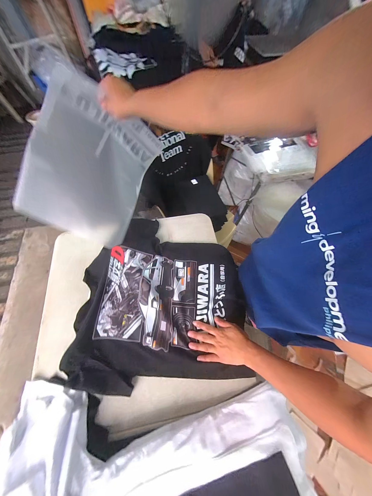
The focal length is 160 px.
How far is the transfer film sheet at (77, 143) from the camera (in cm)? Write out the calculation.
Edge pixels: (87, 76), (34, 220)
Actual size ≈ 47.1 cm
Size in pixels = sqrt((87 - 34)^2 + (220 - 76)^2) = 153 px
Depth = focal length * actual size / size in pixels = 160 * 47.1 / 153 = 49.3 cm
